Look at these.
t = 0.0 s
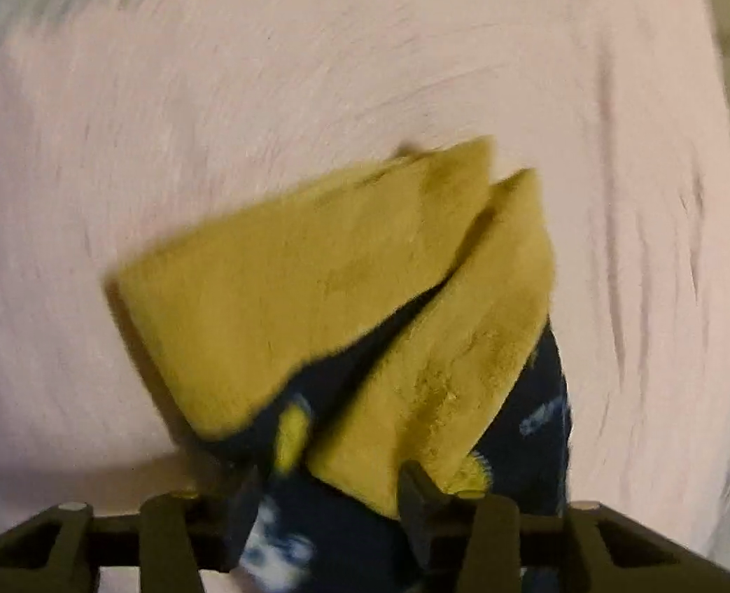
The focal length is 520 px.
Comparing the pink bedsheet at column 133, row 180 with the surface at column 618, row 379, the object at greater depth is the surface at column 618, row 379.
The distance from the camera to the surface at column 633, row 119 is 487 mm.
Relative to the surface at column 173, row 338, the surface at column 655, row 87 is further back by 399 mm.
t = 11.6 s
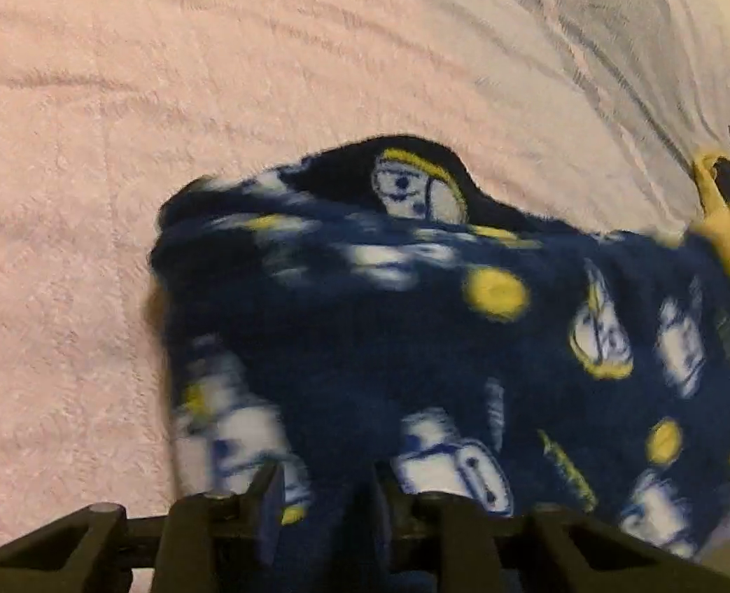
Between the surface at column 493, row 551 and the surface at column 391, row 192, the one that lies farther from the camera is the surface at column 391, row 192.
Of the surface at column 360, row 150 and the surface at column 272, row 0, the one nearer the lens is the surface at column 360, row 150.
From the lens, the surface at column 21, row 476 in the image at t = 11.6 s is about 164 mm away.
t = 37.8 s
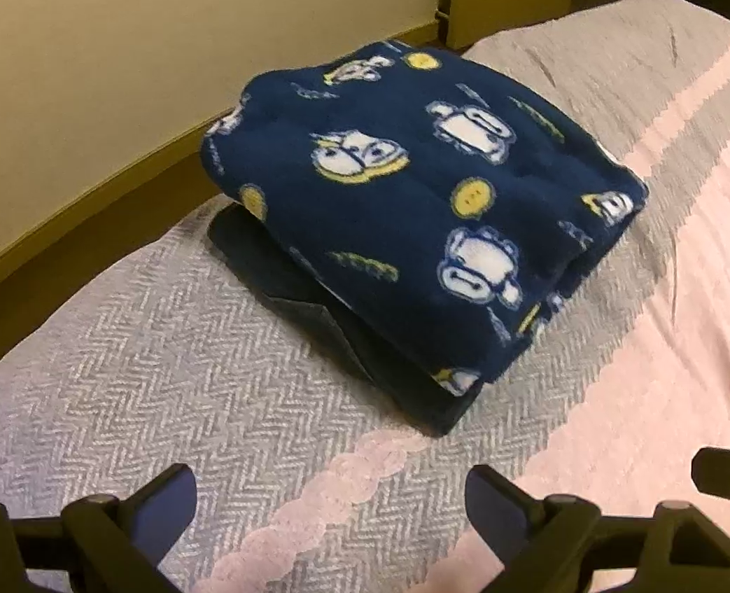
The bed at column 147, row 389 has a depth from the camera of 362 mm.
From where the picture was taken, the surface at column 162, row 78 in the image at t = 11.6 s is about 272 mm away.
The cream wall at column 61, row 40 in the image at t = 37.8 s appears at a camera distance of 891 mm.
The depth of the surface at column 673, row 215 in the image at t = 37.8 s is 501 mm.
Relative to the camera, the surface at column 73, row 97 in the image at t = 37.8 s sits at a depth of 1013 mm.
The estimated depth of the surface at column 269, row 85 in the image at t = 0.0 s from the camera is 192 mm.
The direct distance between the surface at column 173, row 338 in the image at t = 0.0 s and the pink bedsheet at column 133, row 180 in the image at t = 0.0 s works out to 56 mm.
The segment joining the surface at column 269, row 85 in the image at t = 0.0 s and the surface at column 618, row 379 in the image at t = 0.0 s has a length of 399 mm.
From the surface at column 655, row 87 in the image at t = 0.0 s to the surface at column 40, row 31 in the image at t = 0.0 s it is 656 mm.
